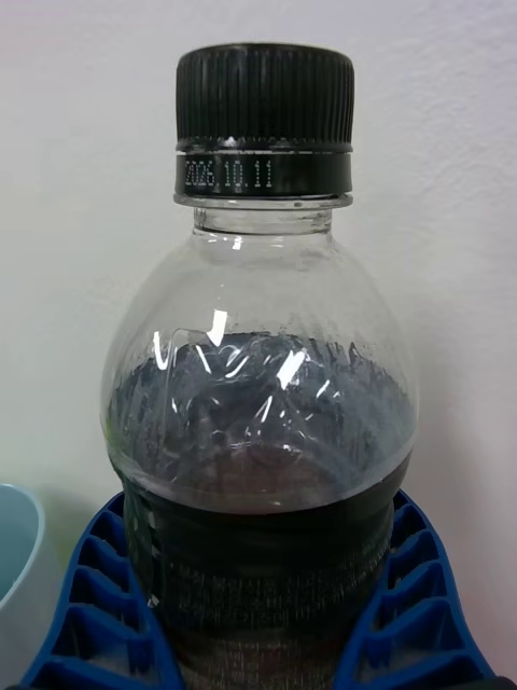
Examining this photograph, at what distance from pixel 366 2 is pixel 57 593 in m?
0.35

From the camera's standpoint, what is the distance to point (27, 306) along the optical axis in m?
0.26

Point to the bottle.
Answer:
(259,430)

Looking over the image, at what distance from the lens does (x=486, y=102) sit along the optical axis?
0.469ft

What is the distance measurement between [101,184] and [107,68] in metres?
0.05

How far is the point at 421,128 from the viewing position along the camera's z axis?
0.15 meters

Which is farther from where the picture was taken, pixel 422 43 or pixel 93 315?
pixel 93 315

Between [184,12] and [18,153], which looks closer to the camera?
[184,12]

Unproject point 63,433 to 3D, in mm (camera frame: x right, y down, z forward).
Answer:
(-139, 63, 308)

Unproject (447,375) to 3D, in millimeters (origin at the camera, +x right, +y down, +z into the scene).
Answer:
(81, 12, 177)

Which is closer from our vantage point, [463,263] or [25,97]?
[463,263]

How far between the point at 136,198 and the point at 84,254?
0.05 metres

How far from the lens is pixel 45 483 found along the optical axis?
0.34m

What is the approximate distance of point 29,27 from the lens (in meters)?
0.18

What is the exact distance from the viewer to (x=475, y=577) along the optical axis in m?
0.21

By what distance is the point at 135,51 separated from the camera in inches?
6.78

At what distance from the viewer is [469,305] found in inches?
6.50

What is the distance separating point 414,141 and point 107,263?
0.508ft
